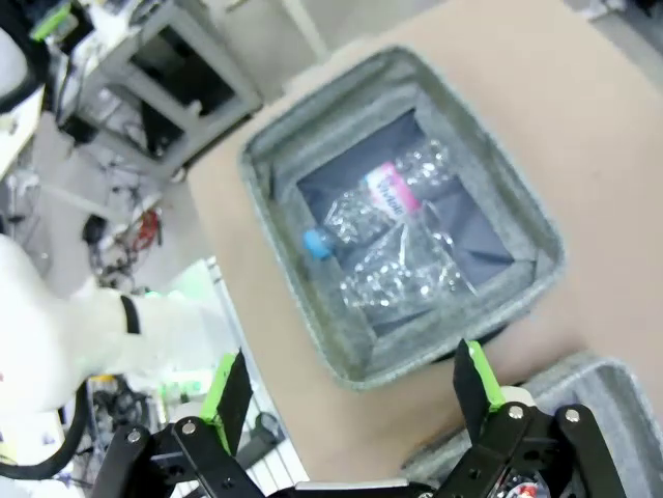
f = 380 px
Operator: Length of the bottle at (392,191) (longest side)? Round it.
Robot: 7 inches
Operator: Estimate the distance from the camera to the bottle at (392,191). Round it.
Robot: 16 inches
